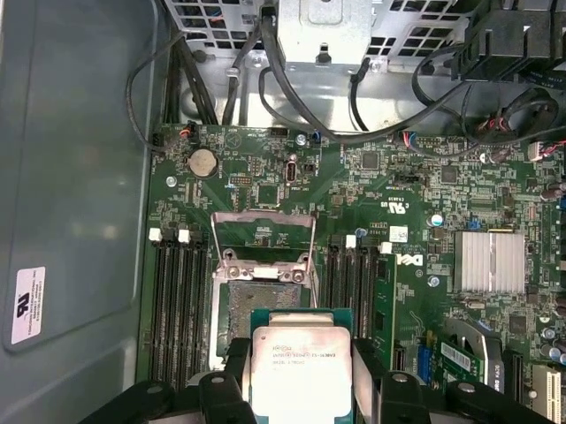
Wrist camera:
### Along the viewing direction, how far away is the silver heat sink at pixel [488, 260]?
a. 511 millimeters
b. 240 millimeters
b

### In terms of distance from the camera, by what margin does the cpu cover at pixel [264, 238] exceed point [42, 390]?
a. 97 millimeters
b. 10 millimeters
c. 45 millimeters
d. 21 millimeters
a

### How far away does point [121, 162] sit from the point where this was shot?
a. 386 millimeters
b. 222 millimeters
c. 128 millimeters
b

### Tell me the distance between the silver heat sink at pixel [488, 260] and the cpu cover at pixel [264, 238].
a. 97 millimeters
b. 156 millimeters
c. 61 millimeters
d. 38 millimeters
b

